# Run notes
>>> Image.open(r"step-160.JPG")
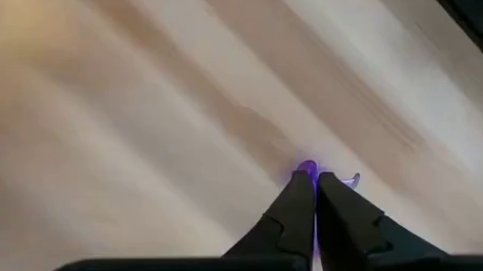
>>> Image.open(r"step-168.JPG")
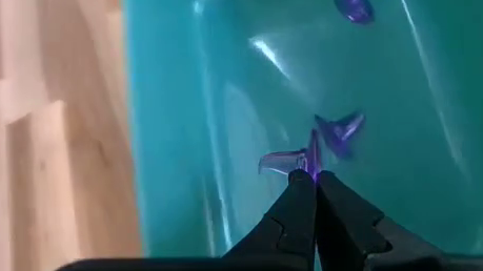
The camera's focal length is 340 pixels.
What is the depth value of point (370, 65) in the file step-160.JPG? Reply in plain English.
The range from the camera to point (370, 65) in the file step-160.JPG is 7.5 inches.
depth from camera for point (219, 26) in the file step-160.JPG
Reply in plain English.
The distance between the camera and point (219, 26) in the file step-160.JPG comes out to 7.7 inches.
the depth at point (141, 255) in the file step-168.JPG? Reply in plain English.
Relative to the camera, point (141, 255) in the file step-168.JPG sits at a depth of 7.2 inches.
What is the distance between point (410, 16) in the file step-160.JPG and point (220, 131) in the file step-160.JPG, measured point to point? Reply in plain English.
The distance from point (410, 16) in the file step-160.JPG to point (220, 131) in the file step-160.JPG is 5.2 inches.
